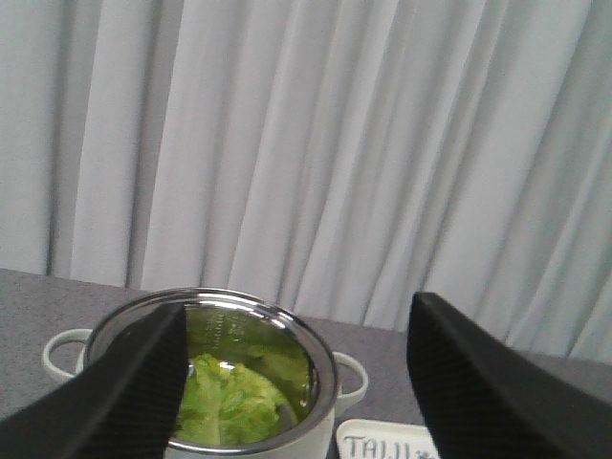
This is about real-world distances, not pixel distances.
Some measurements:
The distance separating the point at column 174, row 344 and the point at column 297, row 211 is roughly 681 mm.
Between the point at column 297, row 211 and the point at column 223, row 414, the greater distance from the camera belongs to the point at column 297, row 211.
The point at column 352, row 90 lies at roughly 707 mm from the camera.
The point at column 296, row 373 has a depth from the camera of 500 mm.
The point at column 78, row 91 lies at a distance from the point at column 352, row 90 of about 404 mm.
